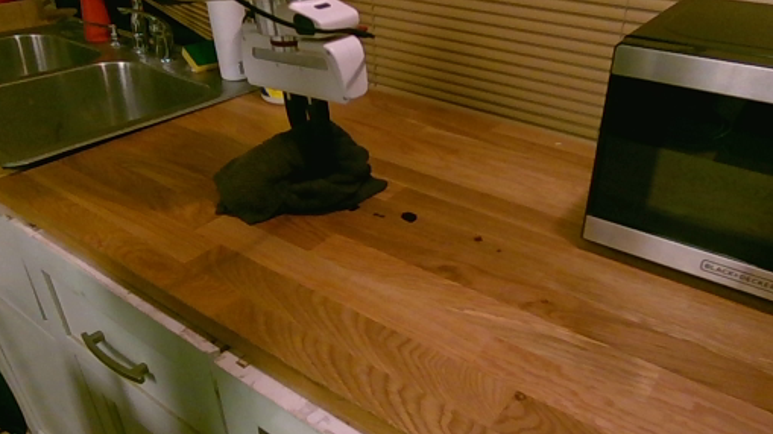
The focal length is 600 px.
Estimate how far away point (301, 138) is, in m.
0.79
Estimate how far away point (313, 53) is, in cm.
69.8
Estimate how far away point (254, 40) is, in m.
0.76
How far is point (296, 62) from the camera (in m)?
0.72
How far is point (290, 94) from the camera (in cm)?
76.8
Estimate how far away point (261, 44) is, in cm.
75.4
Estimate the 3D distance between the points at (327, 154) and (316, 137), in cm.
3.3
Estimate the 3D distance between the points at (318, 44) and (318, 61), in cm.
3.1
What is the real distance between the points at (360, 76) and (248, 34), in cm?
18.2
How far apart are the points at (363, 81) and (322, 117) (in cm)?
9.2
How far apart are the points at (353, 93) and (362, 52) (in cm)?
4.8
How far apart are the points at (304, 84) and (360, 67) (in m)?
0.08
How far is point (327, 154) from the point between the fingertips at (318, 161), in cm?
2.1
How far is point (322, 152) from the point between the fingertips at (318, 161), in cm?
2.5
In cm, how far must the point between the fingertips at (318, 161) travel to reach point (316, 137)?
4.7
